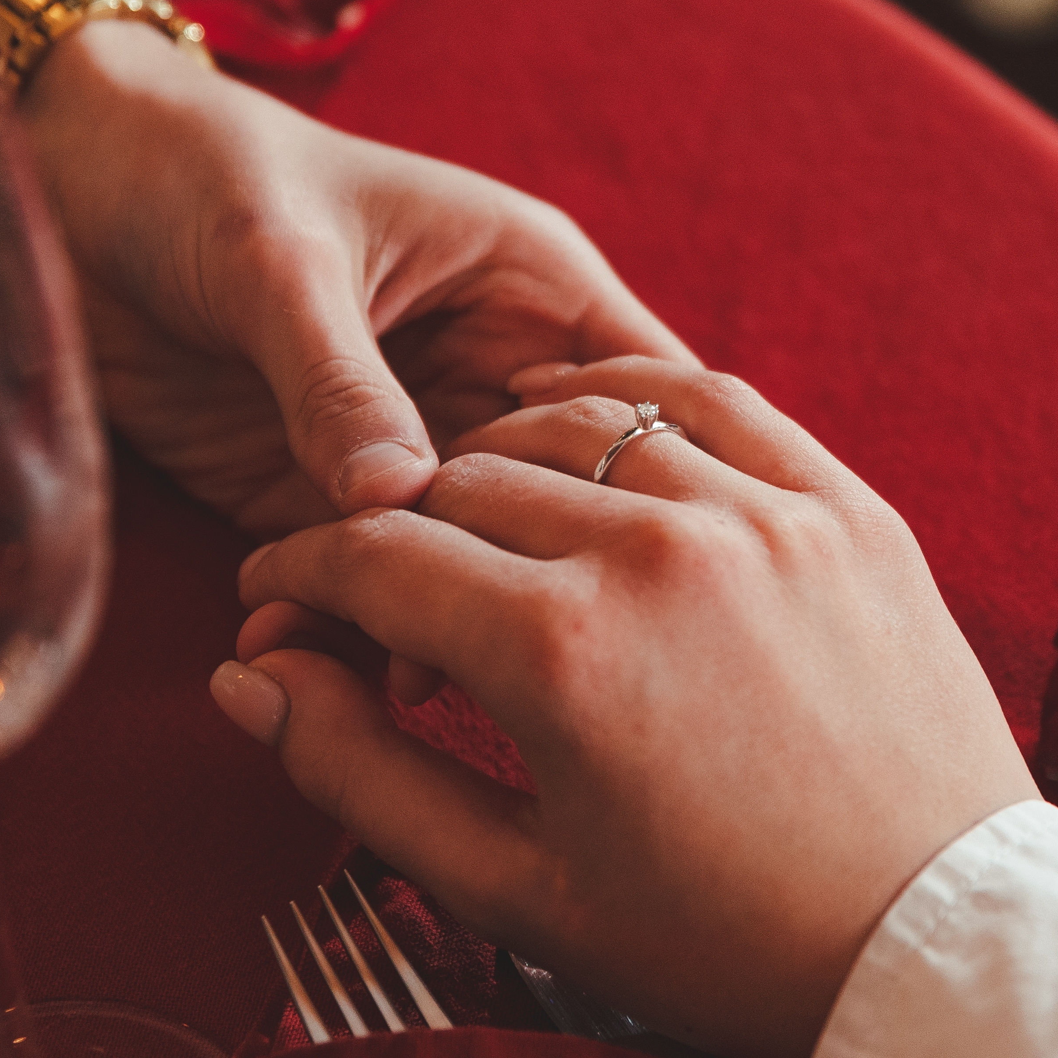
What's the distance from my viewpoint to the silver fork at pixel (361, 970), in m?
0.37
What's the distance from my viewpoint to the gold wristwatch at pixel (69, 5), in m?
0.46
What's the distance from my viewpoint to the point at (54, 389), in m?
0.31
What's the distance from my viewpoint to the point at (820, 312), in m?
0.47
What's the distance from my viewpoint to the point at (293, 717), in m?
0.38
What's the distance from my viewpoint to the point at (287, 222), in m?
0.42
